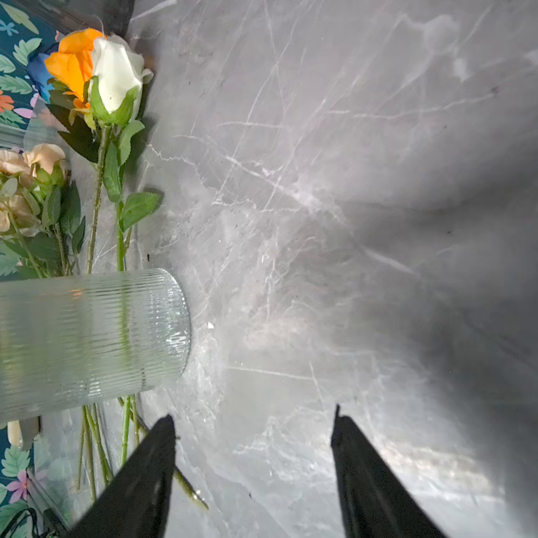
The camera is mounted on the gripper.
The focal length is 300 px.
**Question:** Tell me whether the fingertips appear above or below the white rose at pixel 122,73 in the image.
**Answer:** Below.

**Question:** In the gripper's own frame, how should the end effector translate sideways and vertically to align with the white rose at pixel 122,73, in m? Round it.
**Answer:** Left by 0.10m, then up by 0.10m.

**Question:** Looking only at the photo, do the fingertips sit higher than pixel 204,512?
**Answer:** Yes.

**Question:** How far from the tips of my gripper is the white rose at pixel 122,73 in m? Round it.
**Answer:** 0.26m.

